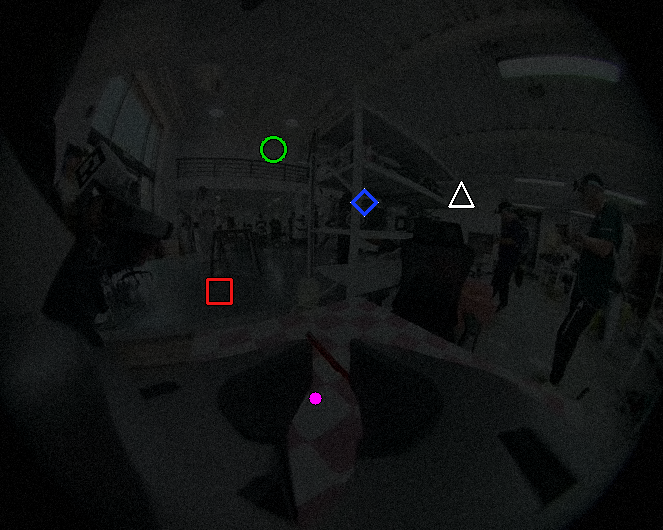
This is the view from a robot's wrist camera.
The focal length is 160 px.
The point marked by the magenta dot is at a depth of 0.23 metres.
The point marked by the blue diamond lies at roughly 1.17 metres from the camera.
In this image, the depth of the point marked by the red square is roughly 1.85 metres.
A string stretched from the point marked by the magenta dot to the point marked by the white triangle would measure 6.36 metres.
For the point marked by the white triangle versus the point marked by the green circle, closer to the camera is the point marked by the white triangle.
